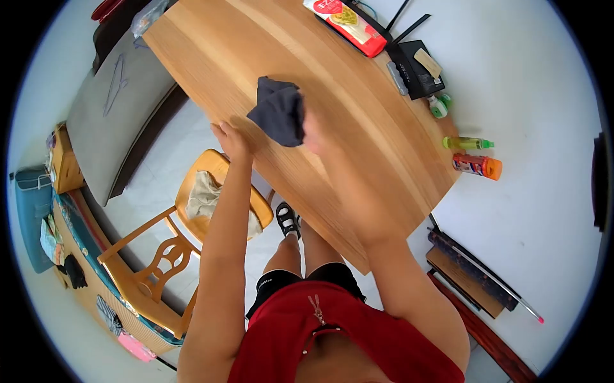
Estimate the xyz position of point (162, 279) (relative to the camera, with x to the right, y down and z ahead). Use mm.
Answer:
(-552, 376, 522)

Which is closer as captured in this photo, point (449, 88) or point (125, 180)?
point (449, 88)

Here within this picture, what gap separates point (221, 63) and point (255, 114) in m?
0.226

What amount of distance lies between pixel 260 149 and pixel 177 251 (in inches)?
24.84

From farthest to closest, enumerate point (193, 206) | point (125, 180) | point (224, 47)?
point (125, 180) > point (193, 206) > point (224, 47)

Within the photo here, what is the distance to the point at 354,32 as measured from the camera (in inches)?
15.93

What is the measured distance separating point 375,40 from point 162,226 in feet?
8.170

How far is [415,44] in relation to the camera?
40.4 cm

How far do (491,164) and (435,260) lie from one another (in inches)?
52.30

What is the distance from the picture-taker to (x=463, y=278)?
1.030m

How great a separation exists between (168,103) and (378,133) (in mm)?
1195

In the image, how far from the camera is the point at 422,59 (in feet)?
1.338

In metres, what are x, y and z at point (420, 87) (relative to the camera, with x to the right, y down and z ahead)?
(0.317, -0.265, 0.440)

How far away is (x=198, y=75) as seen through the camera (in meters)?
0.429

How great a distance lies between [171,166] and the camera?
121.5cm

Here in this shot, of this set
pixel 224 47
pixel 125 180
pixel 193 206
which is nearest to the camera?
pixel 224 47

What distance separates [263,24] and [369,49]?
1.001 ft

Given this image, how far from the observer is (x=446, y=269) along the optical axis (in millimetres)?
1202

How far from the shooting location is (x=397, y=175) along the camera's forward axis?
53.5 cm

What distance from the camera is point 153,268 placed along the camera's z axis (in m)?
0.529

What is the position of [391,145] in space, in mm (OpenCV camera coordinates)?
(240, -103, 523)

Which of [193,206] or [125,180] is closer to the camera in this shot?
[193,206]

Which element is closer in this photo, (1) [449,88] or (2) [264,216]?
(1) [449,88]
